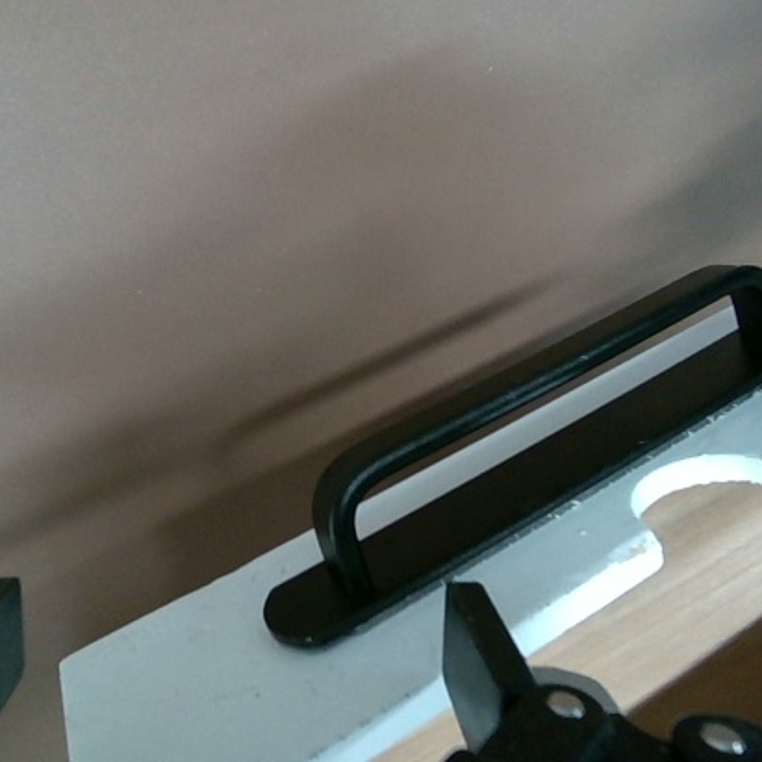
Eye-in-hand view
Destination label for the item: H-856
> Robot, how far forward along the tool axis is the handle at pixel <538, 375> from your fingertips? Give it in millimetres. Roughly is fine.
42 mm
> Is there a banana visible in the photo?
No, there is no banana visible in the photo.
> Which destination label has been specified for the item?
The specified destination label is H-856.
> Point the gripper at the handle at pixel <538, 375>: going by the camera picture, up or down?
up
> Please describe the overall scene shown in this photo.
A black handle is mounted on a pale board with a curved cutout along one edge, in front of a plain brownish-grey surface marked by soft shadows. Light wood-toned material is visible beside the board, and dark gripper parts appear at the left and bottom edges of the view.
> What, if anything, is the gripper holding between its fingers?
The gripper does not appear to be holding anything between its fingers.
